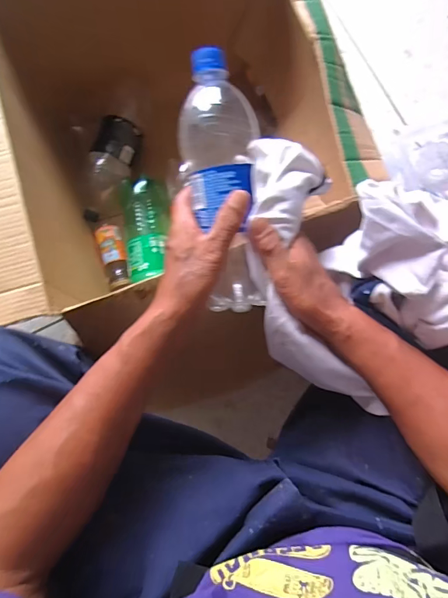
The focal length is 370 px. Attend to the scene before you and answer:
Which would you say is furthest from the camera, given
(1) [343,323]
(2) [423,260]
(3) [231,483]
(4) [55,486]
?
(3) [231,483]

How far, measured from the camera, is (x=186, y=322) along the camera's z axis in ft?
1.13

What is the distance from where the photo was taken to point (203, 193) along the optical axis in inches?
14.28

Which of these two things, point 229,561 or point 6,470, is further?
point 229,561

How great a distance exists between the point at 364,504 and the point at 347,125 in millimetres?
526

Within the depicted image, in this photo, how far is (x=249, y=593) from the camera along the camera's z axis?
28.3cm

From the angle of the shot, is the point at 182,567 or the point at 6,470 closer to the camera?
the point at 6,470

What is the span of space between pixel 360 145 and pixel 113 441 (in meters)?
0.56

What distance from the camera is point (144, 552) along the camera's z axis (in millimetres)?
345

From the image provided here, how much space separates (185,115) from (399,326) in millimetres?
294

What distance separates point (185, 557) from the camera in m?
0.34

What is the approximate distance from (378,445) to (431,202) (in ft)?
0.83

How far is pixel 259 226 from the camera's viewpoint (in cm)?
34.6

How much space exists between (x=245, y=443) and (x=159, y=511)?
1.434ft

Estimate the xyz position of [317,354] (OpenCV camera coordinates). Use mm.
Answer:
(94, 55, 370)

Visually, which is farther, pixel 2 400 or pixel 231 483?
pixel 231 483

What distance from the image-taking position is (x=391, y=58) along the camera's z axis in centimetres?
95.0

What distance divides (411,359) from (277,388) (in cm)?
47.9

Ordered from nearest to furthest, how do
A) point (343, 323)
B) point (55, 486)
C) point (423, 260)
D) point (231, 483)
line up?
point (55, 486) < point (423, 260) < point (343, 323) < point (231, 483)

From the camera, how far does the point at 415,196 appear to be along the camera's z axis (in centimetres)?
35.3

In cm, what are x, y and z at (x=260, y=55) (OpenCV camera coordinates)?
(7.8, -51.8, 78.9)

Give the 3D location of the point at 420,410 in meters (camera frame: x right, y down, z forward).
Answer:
(0.171, 0.097, 0.322)

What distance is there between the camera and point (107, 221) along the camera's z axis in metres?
0.81
